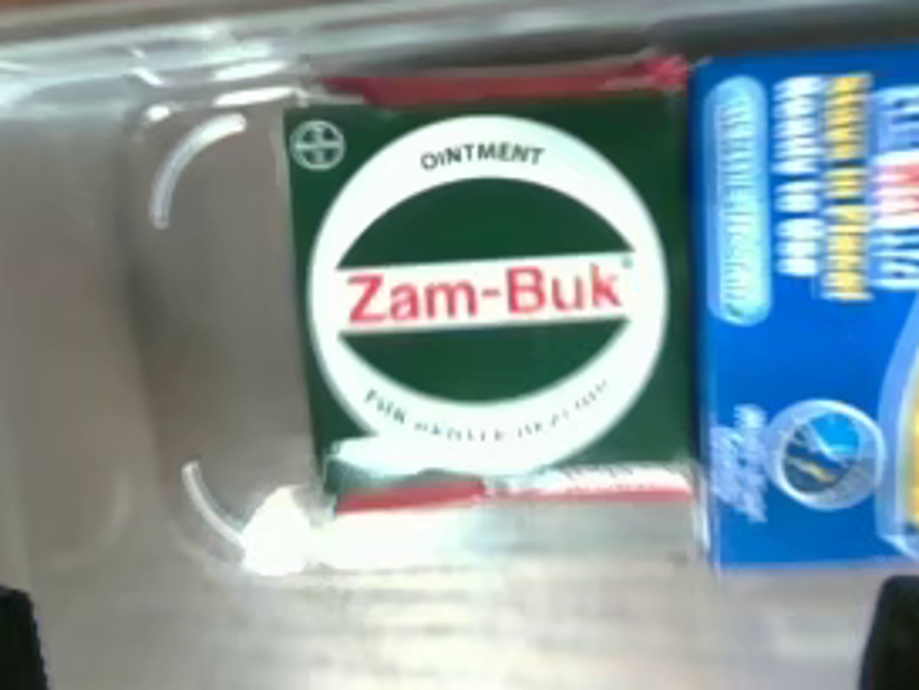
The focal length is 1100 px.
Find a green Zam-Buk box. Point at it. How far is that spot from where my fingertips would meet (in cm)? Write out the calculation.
Where the fingertips would meet: at (415, 640), depth: about 9.5 cm
Green Zam-Buk box: at (489, 217), depth: about 17.1 cm
Forward = object depth - fingertip depth = 17.1 - 9.5 = 7.6 cm
Right of the fingertips: about 1.1 cm
Down from the fingertips: about -4.0 cm
Distance = sqrt(forward^2 + right^2 + down^2) = sqrt(7.6^2 + 1.1^2 + (-4.0)^2) = 8.7 cm
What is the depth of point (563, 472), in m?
0.174
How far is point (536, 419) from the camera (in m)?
0.173
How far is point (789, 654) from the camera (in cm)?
24.8
